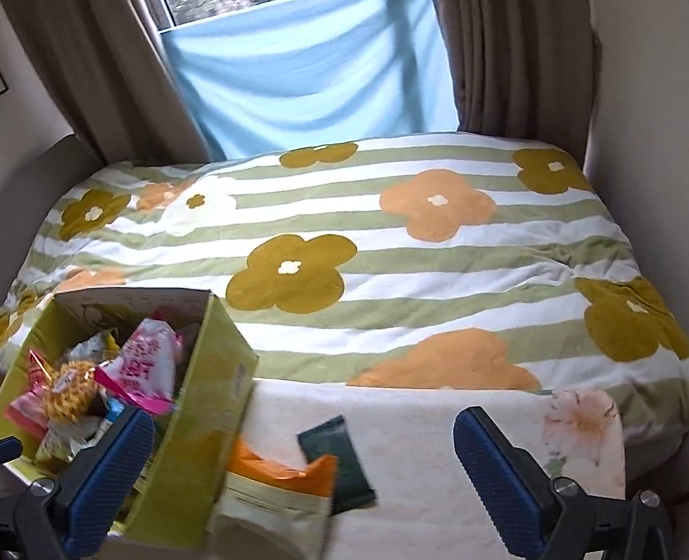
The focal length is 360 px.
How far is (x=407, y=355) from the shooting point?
567 millimetres

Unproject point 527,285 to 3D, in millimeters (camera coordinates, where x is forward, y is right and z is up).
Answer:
(653, 371, -5)

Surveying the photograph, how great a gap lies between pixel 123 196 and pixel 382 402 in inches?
51.94

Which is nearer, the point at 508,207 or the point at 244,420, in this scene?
the point at 244,420

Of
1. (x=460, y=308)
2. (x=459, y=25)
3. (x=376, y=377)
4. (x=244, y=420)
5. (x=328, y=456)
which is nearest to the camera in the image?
(x=328, y=456)

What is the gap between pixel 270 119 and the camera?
1413mm

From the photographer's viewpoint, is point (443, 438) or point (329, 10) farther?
point (329, 10)

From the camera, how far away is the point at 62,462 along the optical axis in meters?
0.278

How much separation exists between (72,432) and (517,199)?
1.018 metres

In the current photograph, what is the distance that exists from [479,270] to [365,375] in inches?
13.62

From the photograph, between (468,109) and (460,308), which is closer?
(460,308)

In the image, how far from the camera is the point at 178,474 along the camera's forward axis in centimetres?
23.5

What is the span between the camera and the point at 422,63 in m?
1.191

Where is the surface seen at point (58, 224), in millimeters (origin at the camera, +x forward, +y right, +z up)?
(1047, -1104, 246)

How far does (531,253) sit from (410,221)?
299mm

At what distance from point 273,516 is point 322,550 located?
0.067 meters

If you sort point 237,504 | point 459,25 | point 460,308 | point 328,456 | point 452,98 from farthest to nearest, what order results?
point 452,98, point 459,25, point 460,308, point 328,456, point 237,504

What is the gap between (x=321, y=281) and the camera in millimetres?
766

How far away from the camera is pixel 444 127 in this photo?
53.83 inches

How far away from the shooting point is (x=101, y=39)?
1.021 meters

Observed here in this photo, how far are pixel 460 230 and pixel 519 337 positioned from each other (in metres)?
0.342

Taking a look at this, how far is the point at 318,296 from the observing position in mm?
739

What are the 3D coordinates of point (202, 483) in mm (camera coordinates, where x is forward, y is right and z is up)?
(265, -125, -184)
